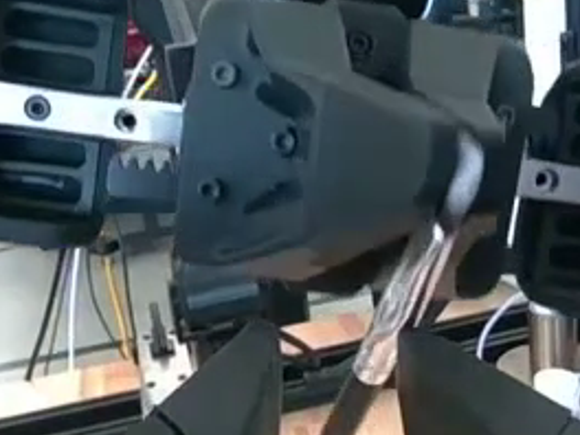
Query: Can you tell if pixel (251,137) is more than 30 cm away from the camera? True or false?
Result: False.
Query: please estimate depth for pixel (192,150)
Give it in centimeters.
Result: About 15.0 cm.
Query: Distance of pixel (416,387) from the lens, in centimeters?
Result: About 9.3 cm.
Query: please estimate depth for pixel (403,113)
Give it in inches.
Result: About 4.2 in.
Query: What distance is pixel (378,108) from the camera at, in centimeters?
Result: About 11.1 cm.
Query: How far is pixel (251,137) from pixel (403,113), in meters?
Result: About 0.048 m.
